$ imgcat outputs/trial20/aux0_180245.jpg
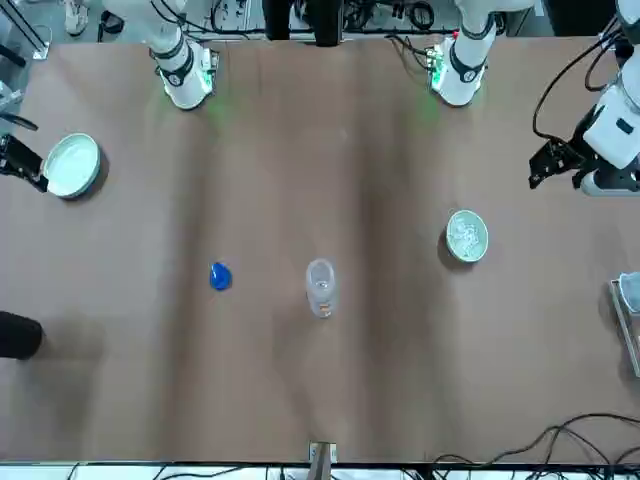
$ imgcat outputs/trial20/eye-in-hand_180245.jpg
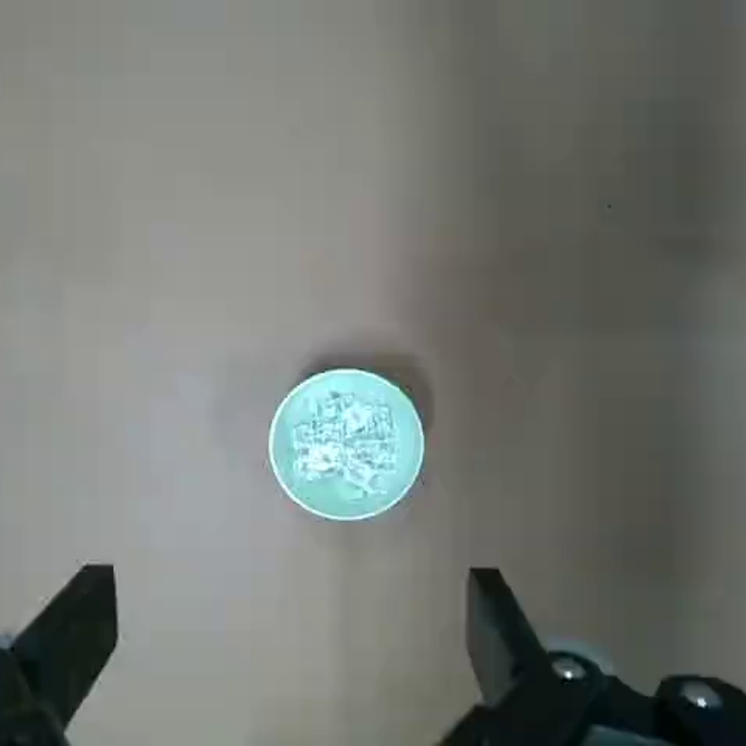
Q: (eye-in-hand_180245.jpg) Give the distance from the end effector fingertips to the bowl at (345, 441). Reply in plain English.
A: Measured at the fingertips, my distance to the bowl at (345, 441) is 409 millimeters.
